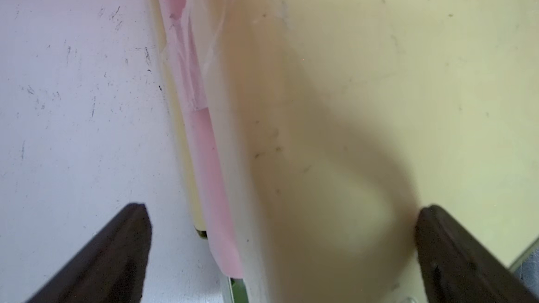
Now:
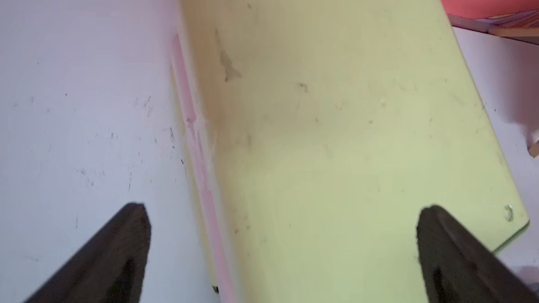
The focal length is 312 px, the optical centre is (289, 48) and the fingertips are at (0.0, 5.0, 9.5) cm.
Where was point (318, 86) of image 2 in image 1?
out of view
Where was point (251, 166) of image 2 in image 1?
[287, 51]
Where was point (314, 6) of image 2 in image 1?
out of view
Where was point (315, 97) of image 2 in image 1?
out of view
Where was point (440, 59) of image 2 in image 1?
out of view
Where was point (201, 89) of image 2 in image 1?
out of view
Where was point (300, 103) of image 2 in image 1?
out of view
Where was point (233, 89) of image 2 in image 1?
out of view
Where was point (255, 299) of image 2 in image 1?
[283, 255]
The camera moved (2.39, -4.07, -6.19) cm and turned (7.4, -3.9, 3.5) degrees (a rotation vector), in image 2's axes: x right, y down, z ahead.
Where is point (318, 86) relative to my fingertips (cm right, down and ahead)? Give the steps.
Match in image 1: out of view, so can't triangulate
Depth ≈ 17.5 cm
Right of the camera ≈ 1.7 cm
Down from the camera ≈ 2.0 cm
From the fingertips = (right, down, depth) - fingertips = (1.7, 2.0, 17.5) - (0.0, 5.0, 9.5) = (1.7, -3.0, 8.0) cm
Between the fingers? no
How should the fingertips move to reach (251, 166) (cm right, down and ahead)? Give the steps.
Match in image 1: (287, 51)
Lens distortion: small, but non-square pixels can throw off triangulation
Depth ≈ 15.0 cm
Right of the camera ≈ -1.8 cm
Down from the camera ≈ 5.3 cm
From the fingertips = (right, down, depth) - fingertips = (-1.8, 5.3, 15.0) - (0.0, 5.0, 9.5) = (-1.8, 0.3, 5.5) cm
Between the fingers? no
